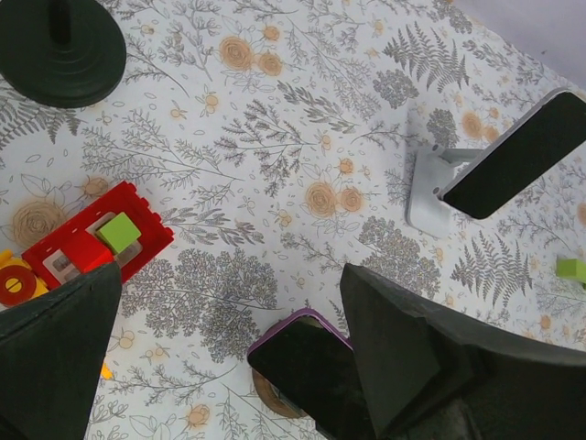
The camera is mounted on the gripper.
Spin the picture a full turn in its own plane. Which side of the green block at [119, 233] is the phone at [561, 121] on then, right or left? -> right
Should someone behind the camera, looking the same way, grab the green block at [119, 233] with their right or left hand if they want to reach across their body? -> right
